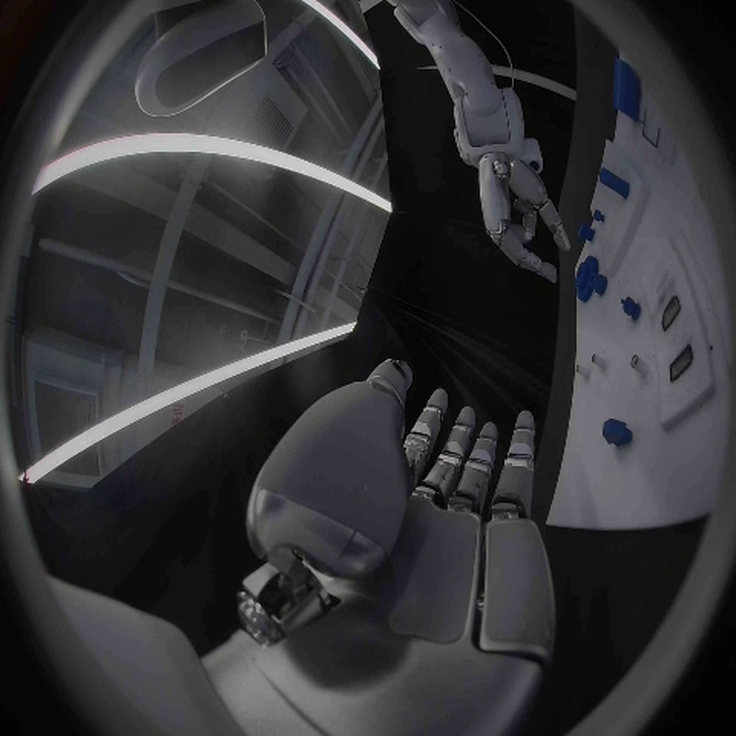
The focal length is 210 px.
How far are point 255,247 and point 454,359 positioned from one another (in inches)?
83.29

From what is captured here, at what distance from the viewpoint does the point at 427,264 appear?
1.335 meters

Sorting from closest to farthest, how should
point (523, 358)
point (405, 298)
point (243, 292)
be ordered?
1. point (523, 358)
2. point (405, 298)
3. point (243, 292)

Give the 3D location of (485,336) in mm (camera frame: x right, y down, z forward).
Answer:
(652, -151, 1107)

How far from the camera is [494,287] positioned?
1.080 meters

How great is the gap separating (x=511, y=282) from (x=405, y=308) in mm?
691

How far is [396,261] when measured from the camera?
4.830ft

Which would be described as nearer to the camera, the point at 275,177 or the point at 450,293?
the point at 450,293

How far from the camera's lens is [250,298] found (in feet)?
6.971

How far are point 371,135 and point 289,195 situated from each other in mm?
1487

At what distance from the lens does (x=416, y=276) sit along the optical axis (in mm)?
1378

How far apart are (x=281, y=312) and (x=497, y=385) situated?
2502mm

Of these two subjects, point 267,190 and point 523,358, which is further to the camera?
point 267,190

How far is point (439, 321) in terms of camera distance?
49.95 inches

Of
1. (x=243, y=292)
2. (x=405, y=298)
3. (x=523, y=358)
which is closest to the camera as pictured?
(x=523, y=358)

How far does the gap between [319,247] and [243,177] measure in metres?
1.276

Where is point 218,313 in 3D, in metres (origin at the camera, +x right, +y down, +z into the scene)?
(-1.660, -0.482, 1.888)

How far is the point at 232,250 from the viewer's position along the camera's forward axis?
169.6 centimetres

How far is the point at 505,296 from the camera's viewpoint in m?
1.044

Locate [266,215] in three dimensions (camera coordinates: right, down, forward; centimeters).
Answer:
(-118.1, -137.2, 193.0)

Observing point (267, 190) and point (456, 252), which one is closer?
point (456, 252)

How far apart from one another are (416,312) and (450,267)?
32.5cm

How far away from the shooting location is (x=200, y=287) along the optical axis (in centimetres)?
158.3
